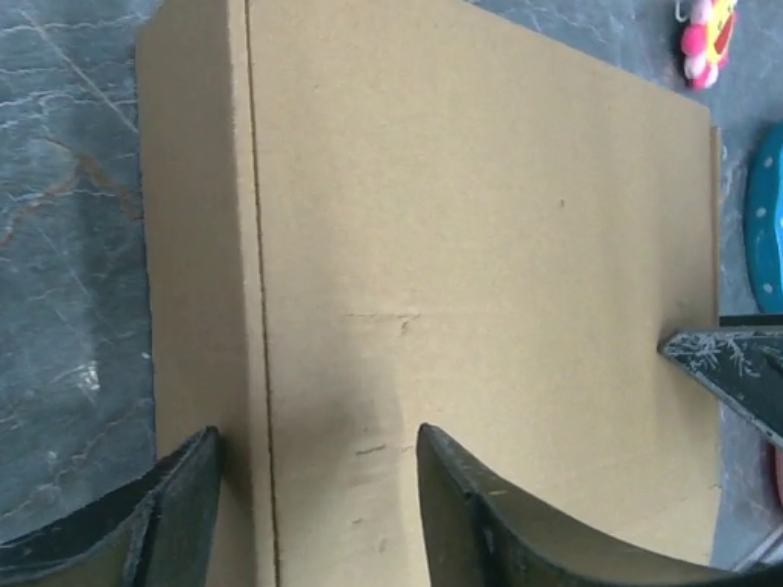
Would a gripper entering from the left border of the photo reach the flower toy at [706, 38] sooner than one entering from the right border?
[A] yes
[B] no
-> [B] no
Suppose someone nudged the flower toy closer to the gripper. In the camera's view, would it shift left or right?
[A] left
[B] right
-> [A] left
